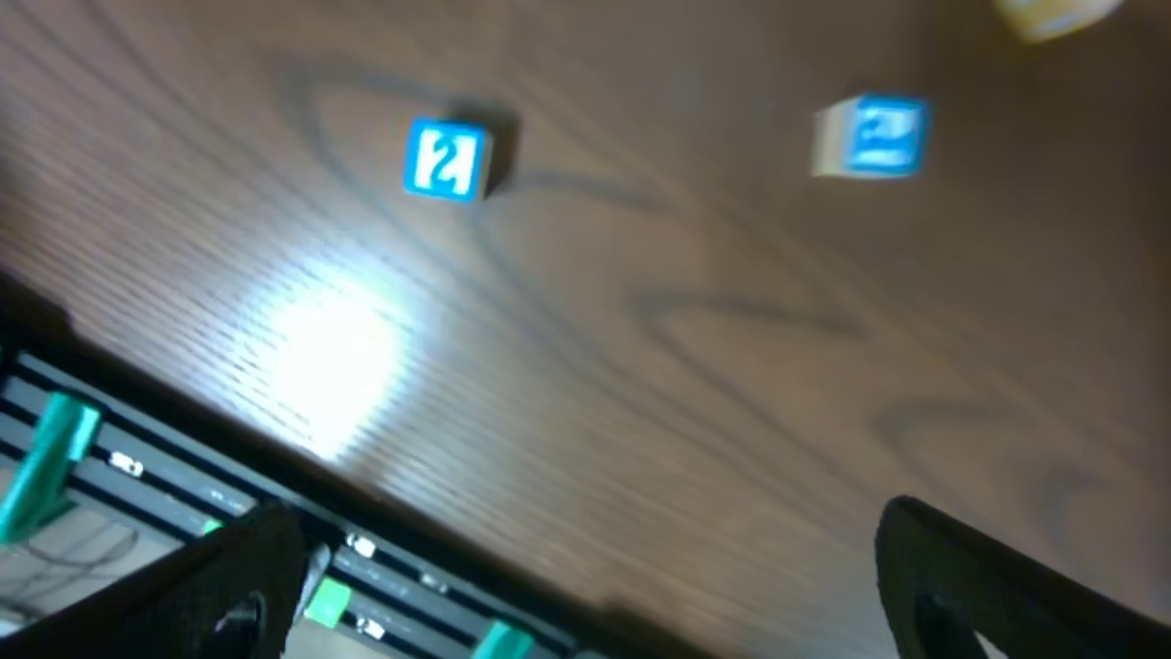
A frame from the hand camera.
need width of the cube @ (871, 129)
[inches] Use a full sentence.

The breadth of the cube @ (871, 129) is about 1.8 inches.

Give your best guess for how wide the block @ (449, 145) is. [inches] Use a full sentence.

A gripper closing on the block @ (449, 145) needs an opening of about 1.3 inches.

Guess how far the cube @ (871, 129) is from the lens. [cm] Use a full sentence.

The cube @ (871, 129) sits 24.3 centimetres from the camera.

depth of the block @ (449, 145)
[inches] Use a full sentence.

The camera sees the block @ (449, 145) at a depth of 9.5 inches.

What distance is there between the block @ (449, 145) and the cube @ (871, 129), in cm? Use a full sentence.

The real-world distance between the block @ (449, 145) and the cube @ (871, 129) is approximately 17.3 centimetres.

